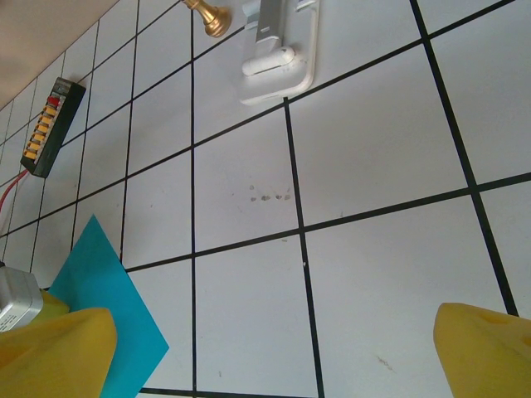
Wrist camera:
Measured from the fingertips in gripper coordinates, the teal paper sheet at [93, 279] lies 18.3 centimetres to the left, 15.2 centimetres down and 20.0 centimetres forward.
